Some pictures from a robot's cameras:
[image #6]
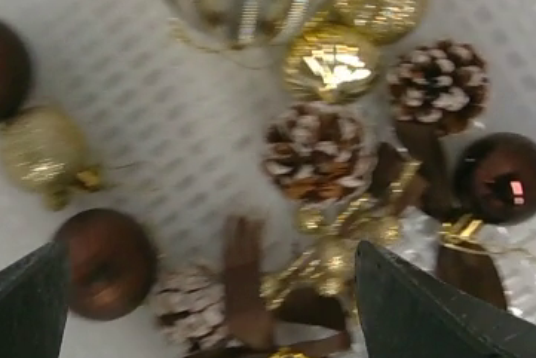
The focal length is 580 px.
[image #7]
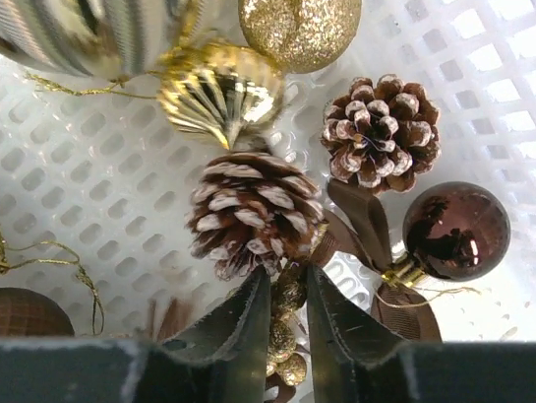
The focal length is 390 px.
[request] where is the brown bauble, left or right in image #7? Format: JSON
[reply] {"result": "right"}
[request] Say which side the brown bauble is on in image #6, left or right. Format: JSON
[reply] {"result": "left"}
